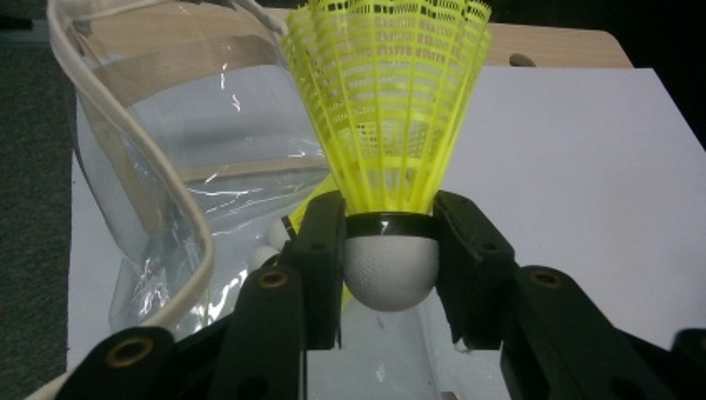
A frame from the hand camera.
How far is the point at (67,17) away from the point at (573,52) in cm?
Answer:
66.9
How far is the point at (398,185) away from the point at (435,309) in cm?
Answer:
25.6
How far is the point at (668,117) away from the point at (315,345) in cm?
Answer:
70.1
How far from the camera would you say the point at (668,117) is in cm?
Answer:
55.0
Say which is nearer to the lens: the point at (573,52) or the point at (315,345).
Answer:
point at (315,345)
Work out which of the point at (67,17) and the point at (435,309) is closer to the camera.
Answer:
point at (67,17)
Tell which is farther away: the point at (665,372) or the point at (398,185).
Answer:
point at (398,185)
